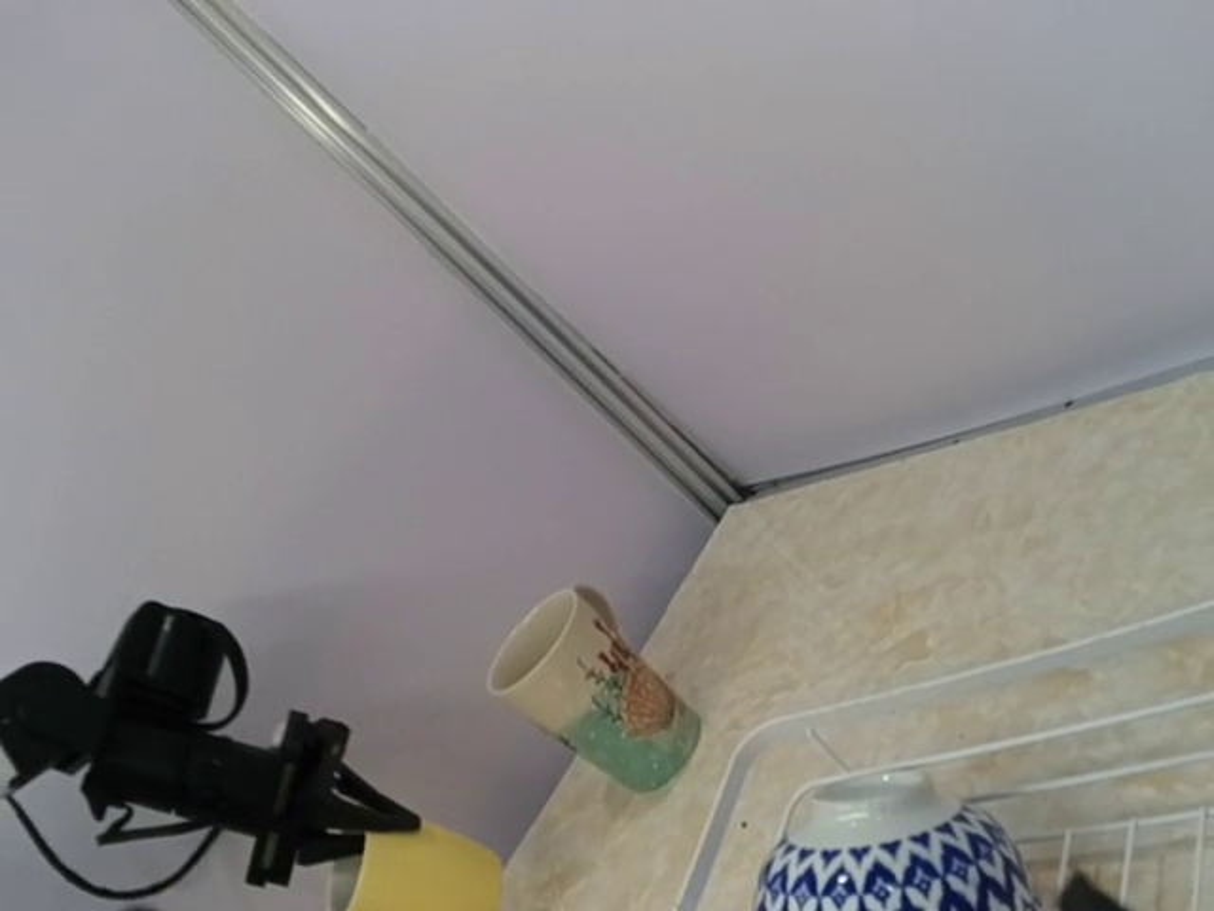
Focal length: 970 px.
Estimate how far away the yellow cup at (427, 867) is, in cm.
64.9
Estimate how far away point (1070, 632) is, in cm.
47.9
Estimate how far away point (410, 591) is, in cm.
81.3
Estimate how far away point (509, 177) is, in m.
0.806
